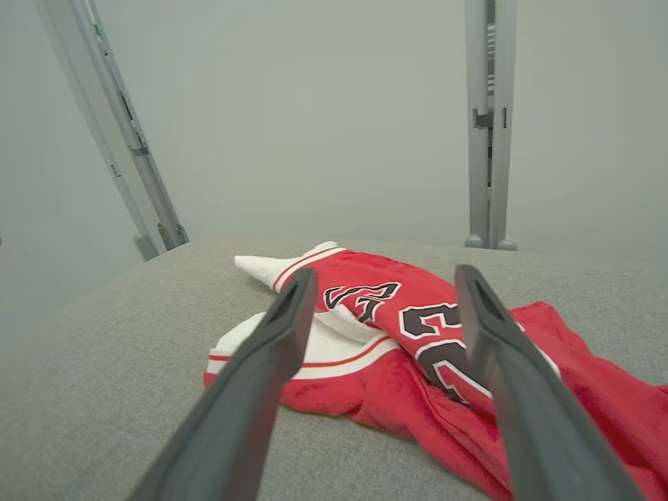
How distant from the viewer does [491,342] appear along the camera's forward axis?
0.252ft

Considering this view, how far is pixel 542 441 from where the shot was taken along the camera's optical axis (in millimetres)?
55

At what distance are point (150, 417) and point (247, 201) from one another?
796mm

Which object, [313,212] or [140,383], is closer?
[140,383]

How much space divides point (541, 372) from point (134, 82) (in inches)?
49.02

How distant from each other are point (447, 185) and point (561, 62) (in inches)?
11.24

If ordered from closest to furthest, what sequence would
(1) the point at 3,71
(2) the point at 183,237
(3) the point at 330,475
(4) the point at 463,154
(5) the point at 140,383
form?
(3) the point at 330,475
(5) the point at 140,383
(4) the point at 463,154
(1) the point at 3,71
(2) the point at 183,237

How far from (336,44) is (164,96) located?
0.562 metres

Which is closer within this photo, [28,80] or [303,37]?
[303,37]

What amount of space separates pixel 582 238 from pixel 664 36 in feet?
1.095

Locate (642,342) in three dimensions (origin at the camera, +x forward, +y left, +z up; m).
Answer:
(0.234, -0.235, -0.070)

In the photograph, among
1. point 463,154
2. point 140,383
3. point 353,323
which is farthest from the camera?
point 463,154

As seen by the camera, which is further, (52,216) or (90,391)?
(52,216)

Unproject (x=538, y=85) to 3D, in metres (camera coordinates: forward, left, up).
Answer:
(0.532, -0.339, 0.276)

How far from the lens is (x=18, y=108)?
2.875ft

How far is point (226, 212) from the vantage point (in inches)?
42.87

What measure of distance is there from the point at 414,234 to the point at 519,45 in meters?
0.418

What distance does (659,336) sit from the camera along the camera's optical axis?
0.235 metres

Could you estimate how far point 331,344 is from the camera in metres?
0.277

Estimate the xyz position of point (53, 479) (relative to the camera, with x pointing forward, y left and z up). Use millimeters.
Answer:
(259, 202, -165)

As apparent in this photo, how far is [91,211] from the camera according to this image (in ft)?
3.413

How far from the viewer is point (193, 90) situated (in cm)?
93.1

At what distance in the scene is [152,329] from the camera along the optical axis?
0.392 meters
